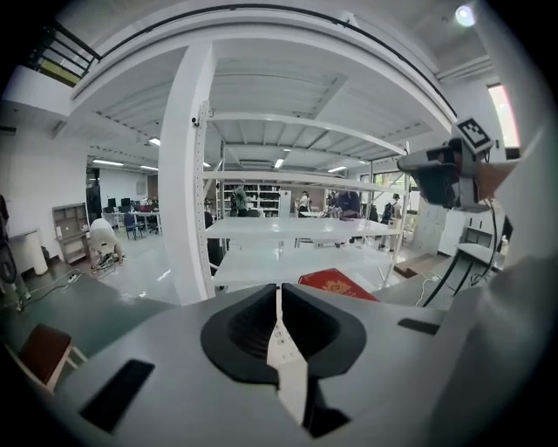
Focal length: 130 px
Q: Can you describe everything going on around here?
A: This is a wide fisheye view of a bright indoor workspace, with a gripper's dark jaws in the foreground and white shelving behind it. Several people are in the background, one of them bending over near the floor on the left. There are also desks, a white pillar and a flat red item near the shelves.
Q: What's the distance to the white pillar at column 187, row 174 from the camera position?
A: 73 centimeters
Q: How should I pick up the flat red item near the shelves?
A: Grip it gently by an edge and keep it level as you lift.
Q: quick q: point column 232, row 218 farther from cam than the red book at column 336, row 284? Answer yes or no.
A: yes
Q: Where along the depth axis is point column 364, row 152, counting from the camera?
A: 127 centimeters
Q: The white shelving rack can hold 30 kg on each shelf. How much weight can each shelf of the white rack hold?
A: 30 kg
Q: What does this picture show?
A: It shows a large, bright workspace seen past a gripper, with white shelves in front and people and desks farther back.
